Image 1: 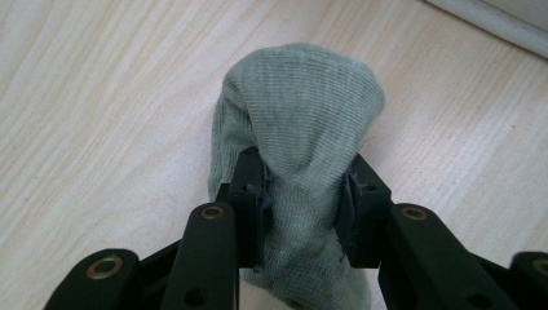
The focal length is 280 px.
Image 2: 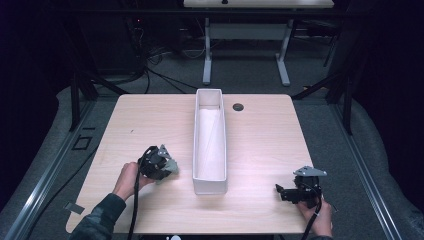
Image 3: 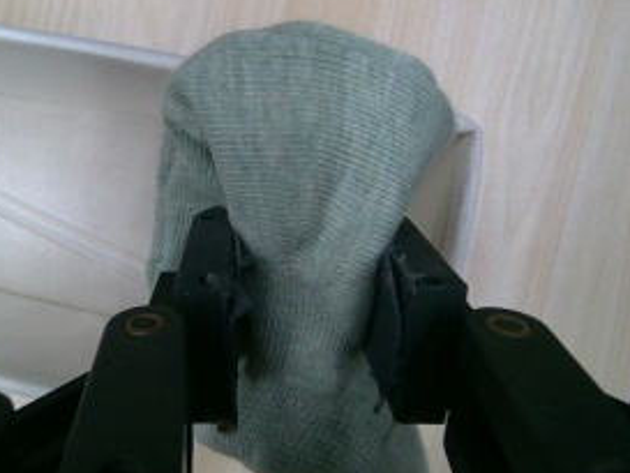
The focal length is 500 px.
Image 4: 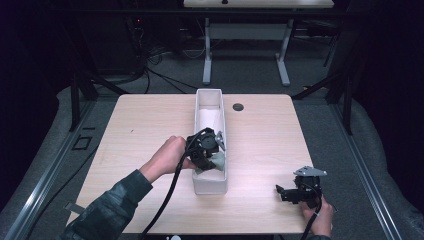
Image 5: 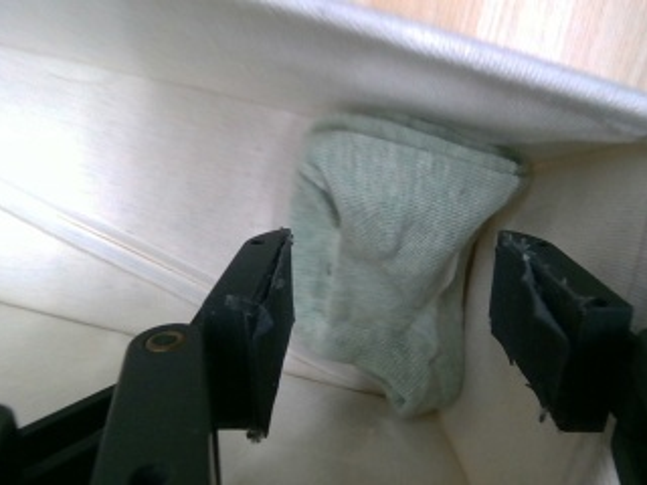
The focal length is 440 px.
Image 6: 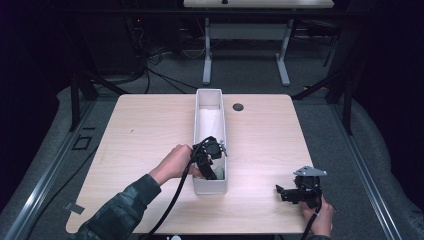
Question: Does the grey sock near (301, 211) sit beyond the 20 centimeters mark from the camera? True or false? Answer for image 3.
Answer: False

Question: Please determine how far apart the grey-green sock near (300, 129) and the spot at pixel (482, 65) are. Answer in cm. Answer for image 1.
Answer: ~9.2 centimeters

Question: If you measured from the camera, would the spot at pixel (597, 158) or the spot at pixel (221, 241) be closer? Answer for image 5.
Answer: The spot at pixel (597, 158)

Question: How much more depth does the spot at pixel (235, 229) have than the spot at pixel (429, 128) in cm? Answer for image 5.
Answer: ~7.7 centimeters

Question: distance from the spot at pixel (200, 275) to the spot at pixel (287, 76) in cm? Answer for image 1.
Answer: ~6.3 centimeters

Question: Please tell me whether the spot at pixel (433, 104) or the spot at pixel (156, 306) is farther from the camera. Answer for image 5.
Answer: The spot at pixel (156, 306)

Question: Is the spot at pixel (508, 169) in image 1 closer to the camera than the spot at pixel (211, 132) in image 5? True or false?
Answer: True

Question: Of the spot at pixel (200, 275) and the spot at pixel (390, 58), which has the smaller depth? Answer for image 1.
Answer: The spot at pixel (200, 275)

